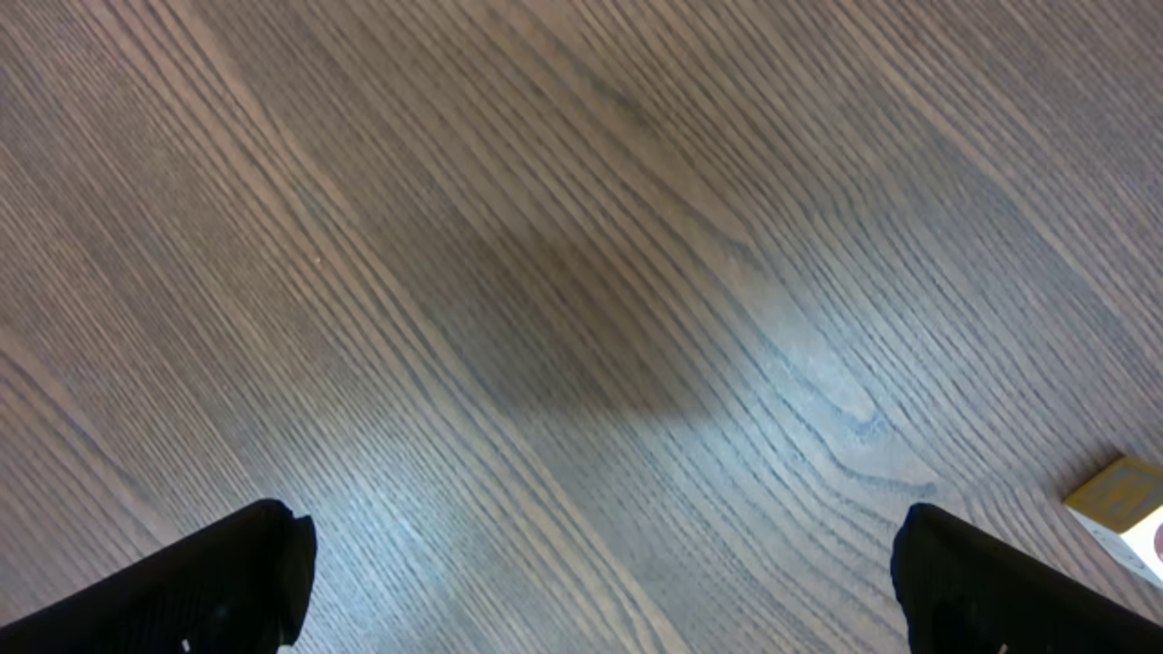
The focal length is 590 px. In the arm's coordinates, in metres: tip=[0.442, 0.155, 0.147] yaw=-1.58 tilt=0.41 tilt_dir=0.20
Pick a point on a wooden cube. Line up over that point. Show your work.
Wooden cube: at (1116, 505)
Spot straight below the gripper: (614, 388)
Gap right in the image ≈ 0.182 m
Gap up in the image ≈ -0.033 m
Image right, in the arm's axes = (cos(yaw), sin(yaw)) = (cos(-1.58), sin(-1.58)) = (-0.009, -1.000)
Image up, in the arm's axes = (-sin(yaw), cos(yaw)) = (1.000, -0.009)
Move = gap right × image right + gap up × image up = 0.182 × (-0.009, -1.000) + (-0.033) × (1.000, -0.009) = (-0.035, -0.182) m
Target = tip + move = (0.442, 0.155) + (-0.035, -0.182) = (0.407, -0.027) m
Length of the move = √((-0.035)² + (-0.182)²) = 0.185 m
Lined up before moving (within 0.02 m)? 0.185 ≥ 0.02, so no
